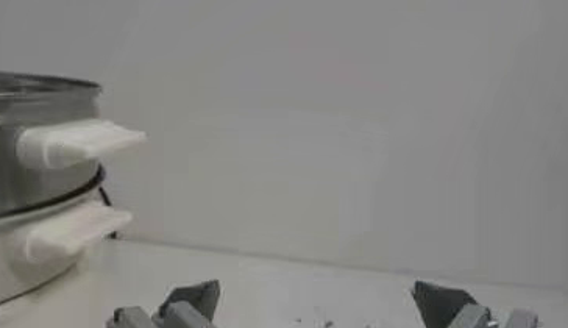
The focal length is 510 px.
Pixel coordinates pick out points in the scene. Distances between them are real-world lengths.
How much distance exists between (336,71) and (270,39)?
0.286ft

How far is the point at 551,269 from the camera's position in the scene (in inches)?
23.59

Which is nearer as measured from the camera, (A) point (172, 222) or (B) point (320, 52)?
(B) point (320, 52)

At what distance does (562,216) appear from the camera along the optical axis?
1.919 ft

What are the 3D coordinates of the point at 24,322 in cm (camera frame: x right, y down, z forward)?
(-17.1, 10.4, 33.6)

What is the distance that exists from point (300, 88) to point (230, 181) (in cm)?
14.8

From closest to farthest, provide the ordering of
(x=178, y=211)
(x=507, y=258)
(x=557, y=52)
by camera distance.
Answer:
1. (x=557, y=52)
2. (x=507, y=258)
3. (x=178, y=211)

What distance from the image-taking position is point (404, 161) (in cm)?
60.5

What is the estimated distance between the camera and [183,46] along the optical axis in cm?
63.5

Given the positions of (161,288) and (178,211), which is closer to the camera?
(161,288)

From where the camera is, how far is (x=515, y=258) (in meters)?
0.604

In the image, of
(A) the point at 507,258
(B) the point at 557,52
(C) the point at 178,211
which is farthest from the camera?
(C) the point at 178,211

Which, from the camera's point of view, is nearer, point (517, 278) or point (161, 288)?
point (161, 288)

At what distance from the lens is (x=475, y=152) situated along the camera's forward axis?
1.929 ft

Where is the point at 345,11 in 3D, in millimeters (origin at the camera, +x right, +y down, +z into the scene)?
(71, -174, 587)

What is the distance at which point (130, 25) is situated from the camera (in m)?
0.644

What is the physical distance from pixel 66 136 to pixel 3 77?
0.758 ft

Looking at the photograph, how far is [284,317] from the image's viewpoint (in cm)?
51.0

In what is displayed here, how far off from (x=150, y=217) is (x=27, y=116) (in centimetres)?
37.8

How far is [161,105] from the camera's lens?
0.649 meters

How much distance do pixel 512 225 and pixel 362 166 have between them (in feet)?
0.624

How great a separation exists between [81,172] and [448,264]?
44.3cm

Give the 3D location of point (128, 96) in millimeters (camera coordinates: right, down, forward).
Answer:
(-198, -87, 657)
